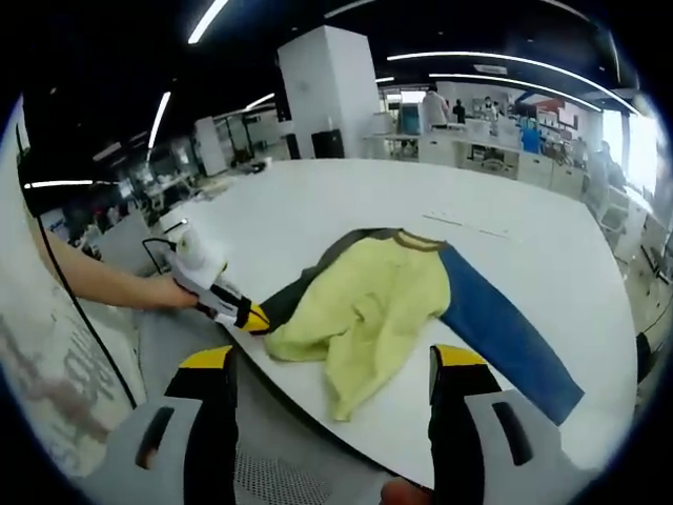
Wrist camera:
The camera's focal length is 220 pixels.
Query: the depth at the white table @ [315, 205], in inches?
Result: Around 31.9 in.
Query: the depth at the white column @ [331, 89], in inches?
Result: Around 94.1 in.
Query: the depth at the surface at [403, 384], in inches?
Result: Around 10.0 in.
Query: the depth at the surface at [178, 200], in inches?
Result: Around 170.0 in.
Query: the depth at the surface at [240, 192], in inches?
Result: Around 49.1 in.
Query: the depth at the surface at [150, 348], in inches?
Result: Around 14.0 in.
